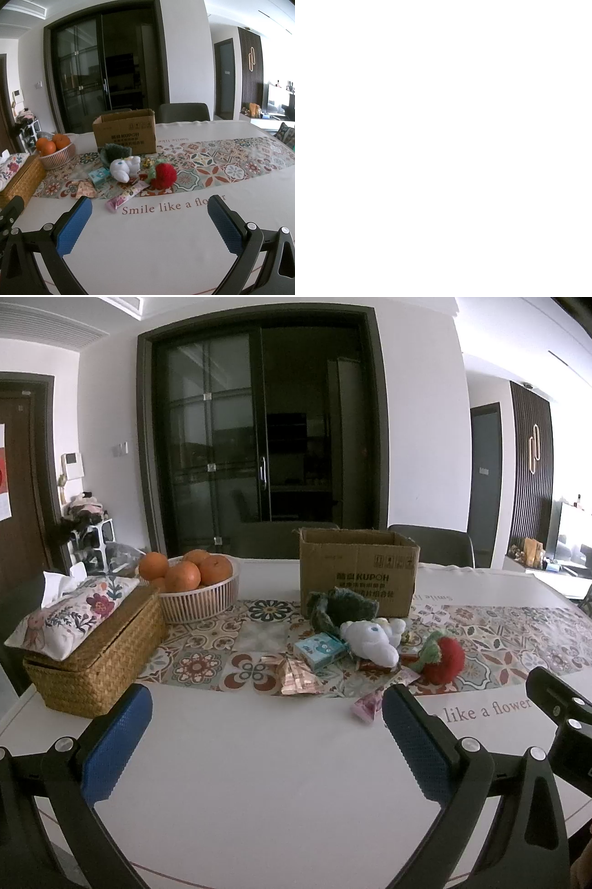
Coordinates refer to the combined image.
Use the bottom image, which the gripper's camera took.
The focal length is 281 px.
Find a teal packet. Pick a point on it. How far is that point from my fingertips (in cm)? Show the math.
Where the fingertips would meet: pixel (266, 679), depth ≈ 13.1 cm
Teal packet: pixel (320, 650), depth ≈ 42.7 cm
Forward = object depth − fingertip depth = 42.7 − 13.1 = 29.6 cm
Right of the fingertips ≈ 8.4 cm
Down from the fingertips ≈ 3.4 cm
Distance = √(forward² + right² + down²) = √(29.6² + 8.4² + 3.4²) = 31.0 cm
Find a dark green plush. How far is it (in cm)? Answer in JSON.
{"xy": [341, 607], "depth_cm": 49.5}
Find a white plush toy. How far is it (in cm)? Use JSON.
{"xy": [372, 639], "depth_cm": 38.3}
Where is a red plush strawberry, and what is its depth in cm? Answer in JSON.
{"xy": [446, 659], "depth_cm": 35.1}
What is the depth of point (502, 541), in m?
2.200
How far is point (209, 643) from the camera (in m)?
0.508
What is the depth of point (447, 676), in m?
0.355
